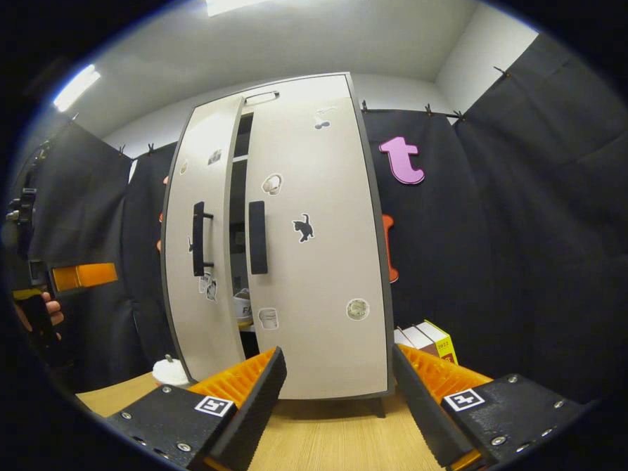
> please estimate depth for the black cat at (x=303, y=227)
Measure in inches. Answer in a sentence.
The distance from the camera to the black cat at (x=303, y=227) is 17.9 in.
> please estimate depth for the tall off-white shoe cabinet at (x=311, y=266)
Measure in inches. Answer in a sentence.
The distance from the camera to the tall off-white shoe cabinet at (x=311, y=266) is 17.3 in.
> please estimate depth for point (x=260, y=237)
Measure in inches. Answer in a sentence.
The distance from the camera to point (x=260, y=237) is 17.1 in.
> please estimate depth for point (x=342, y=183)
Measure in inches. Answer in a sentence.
The distance from the camera to point (x=342, y=183) is 18.2 in.
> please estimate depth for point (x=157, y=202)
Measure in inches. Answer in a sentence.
The distance from the camera to point (x=157, y=202) is 40.1 in.
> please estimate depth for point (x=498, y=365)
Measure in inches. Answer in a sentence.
The distance from the camera to point (x=498, y=365) is 23.5 in.
